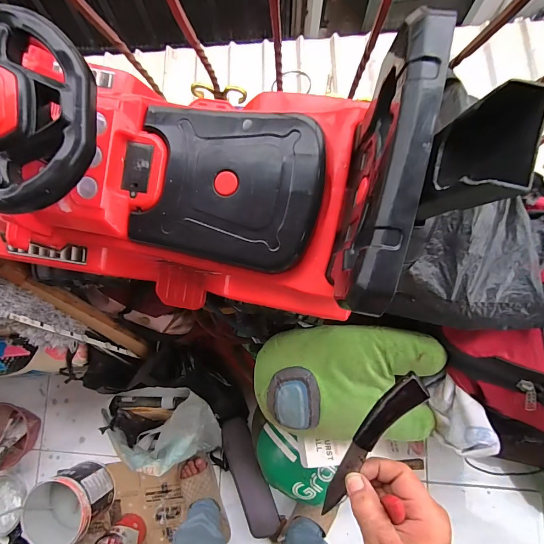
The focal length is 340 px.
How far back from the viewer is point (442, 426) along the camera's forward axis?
608mm

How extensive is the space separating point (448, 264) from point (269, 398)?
0.341m

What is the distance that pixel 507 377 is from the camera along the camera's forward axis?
522mm

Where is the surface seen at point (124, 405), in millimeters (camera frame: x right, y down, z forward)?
(-365, 330, 759)

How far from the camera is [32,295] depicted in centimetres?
57.7

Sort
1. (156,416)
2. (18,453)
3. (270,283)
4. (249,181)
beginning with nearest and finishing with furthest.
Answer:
(249,181)
(270,283)
(156,416)
(18,453)

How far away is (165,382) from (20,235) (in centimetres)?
46.2

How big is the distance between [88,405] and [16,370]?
0.359 metres

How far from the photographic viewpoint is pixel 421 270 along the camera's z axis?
1.711 feet

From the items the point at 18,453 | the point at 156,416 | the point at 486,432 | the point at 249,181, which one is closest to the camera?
the point at 249,181

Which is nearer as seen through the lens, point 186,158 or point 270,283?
point 186,158

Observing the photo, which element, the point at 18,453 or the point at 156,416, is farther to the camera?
the point at 18,453

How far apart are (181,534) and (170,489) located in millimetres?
208

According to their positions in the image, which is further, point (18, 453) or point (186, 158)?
point (18, 453)

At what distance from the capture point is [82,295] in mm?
701

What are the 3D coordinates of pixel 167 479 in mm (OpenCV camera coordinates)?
(-330, 652, 952)

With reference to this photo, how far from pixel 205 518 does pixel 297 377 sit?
611 millimetres

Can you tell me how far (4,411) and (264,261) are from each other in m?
1.138

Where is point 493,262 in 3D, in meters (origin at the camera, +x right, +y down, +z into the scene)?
(0.304, -0.007, 0.512)

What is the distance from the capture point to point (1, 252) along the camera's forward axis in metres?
0.478

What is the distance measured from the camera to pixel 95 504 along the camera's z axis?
0.846 meters

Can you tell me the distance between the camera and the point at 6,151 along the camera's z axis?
1.021 ft

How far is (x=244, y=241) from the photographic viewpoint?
0.428 meters
